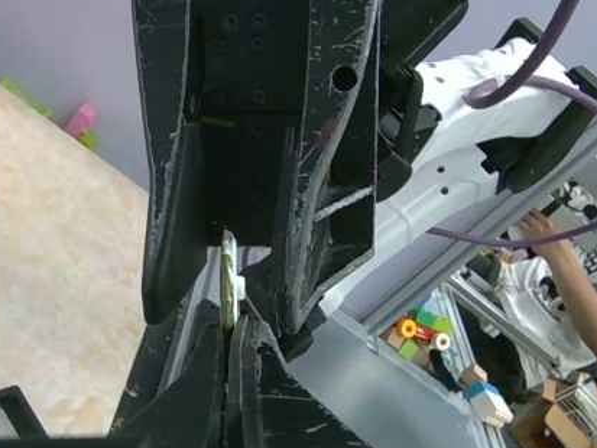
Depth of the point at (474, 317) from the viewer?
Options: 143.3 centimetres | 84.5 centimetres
143.3 centimetres
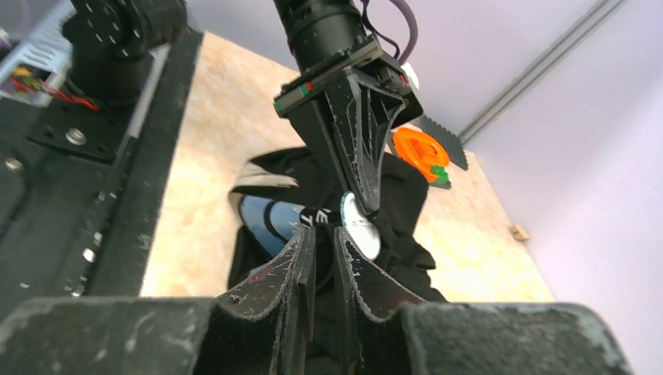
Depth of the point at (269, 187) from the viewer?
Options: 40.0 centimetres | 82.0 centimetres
40.0 centimetres
